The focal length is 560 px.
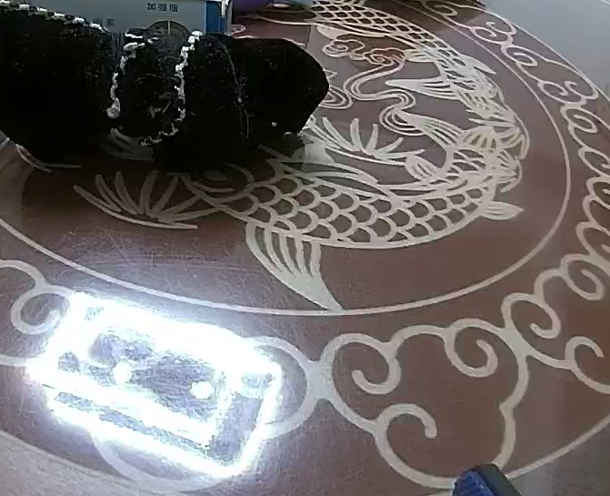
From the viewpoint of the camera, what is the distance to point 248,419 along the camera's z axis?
12.1 cm

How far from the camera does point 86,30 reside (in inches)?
5.62

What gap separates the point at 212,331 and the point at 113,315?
0.026 meters

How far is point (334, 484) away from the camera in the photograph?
11.4 centimetres

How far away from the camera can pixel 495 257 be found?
167 mm

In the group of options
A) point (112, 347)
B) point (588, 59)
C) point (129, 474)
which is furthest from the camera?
point (588, 59)

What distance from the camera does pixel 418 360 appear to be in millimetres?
138

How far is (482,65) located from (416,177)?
10.7 cm

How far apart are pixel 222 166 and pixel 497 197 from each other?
0.094 metres

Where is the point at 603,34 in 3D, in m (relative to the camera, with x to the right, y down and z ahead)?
(0.216, -0.153, 0.338)

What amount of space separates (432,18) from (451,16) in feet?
0.053

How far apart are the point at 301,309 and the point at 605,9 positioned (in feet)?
1.346

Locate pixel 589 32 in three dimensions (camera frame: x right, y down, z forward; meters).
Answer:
(0.200, -0.149, 0.331)

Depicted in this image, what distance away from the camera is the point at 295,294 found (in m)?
0.147

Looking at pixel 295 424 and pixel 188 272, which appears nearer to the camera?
pixel 295 424

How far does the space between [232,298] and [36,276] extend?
0.177ft

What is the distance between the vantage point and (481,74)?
248 millimetres

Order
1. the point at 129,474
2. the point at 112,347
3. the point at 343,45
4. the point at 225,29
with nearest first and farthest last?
1. the point at 129,474
2. the point at 112,347
3. the point at 225,29
4. the point at 343,45

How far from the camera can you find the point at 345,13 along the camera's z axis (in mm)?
274

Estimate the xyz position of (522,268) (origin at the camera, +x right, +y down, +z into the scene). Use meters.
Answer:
(0.068, 0.005, 0.165)

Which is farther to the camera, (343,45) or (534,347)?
(343,45)

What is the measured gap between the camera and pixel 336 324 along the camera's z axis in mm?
142

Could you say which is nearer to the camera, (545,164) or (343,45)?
(545,164)
